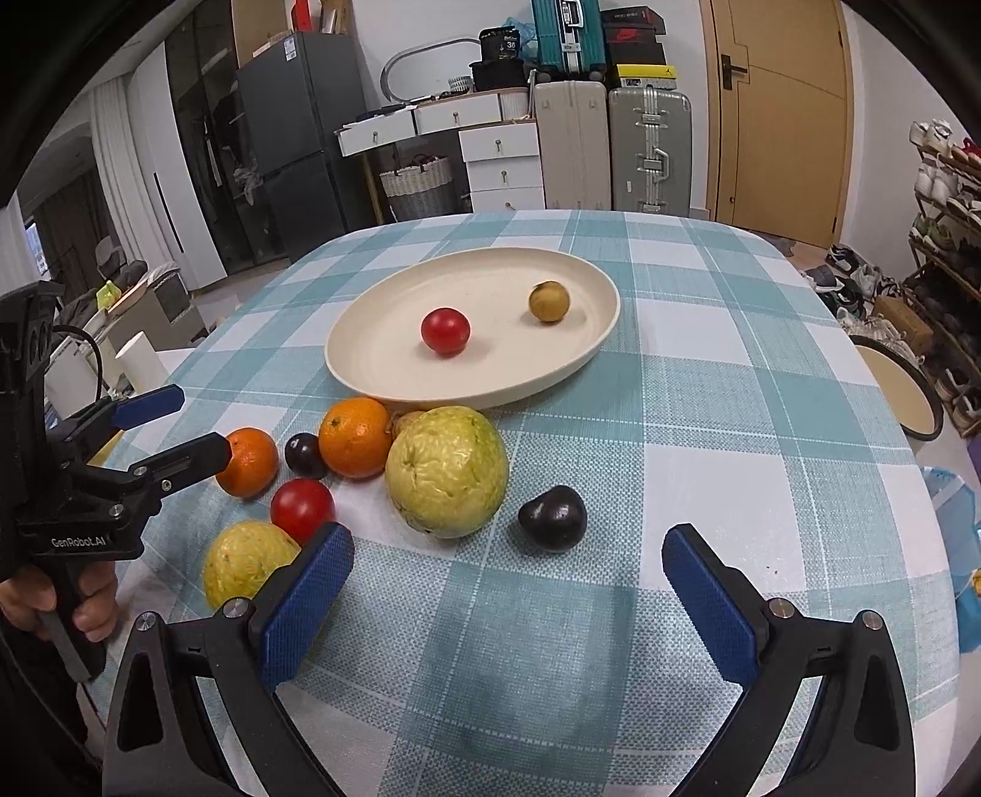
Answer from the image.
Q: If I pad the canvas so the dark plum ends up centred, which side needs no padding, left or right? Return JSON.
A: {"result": "right"}
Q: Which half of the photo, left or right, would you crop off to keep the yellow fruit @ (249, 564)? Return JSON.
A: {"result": "right"}
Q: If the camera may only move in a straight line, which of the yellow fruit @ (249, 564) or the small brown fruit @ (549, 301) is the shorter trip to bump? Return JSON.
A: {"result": "the yellow fruit"}
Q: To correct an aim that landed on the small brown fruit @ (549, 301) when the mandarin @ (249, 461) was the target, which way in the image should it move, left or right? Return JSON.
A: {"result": "left"}
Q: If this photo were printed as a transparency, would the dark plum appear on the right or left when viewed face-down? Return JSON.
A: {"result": "right"}
